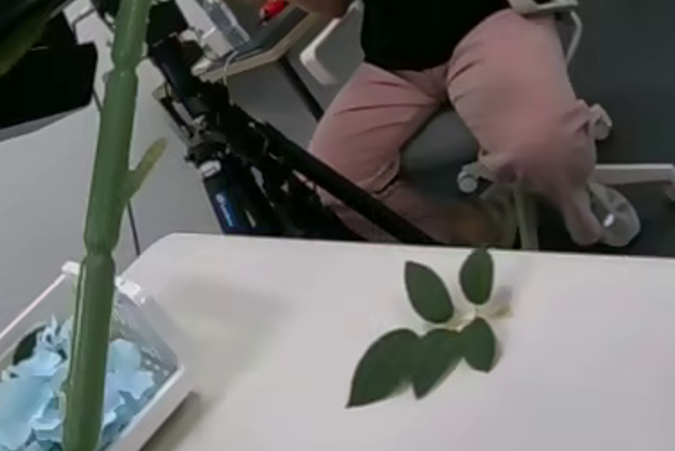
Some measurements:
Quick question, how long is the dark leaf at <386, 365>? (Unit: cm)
7.4 cm
